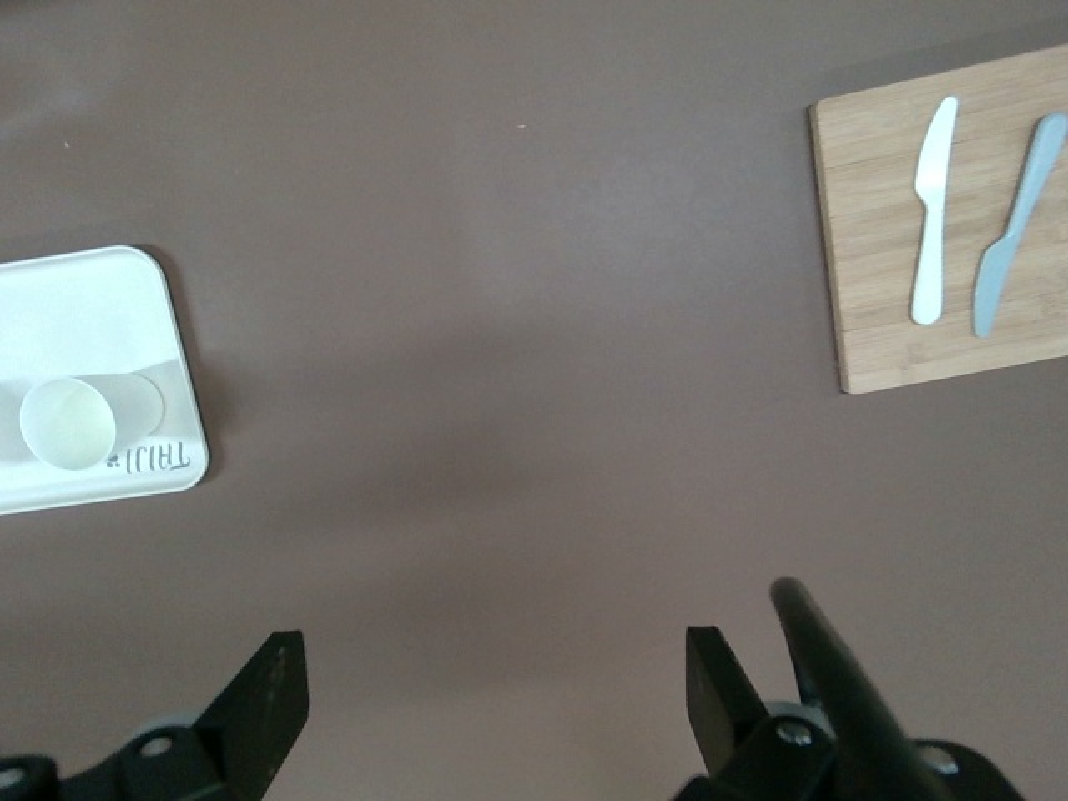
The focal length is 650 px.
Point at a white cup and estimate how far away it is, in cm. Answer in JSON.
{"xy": [75, 421], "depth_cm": 54.3}
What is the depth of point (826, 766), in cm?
9.7
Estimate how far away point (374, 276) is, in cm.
55.2
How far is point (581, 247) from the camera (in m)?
0.541
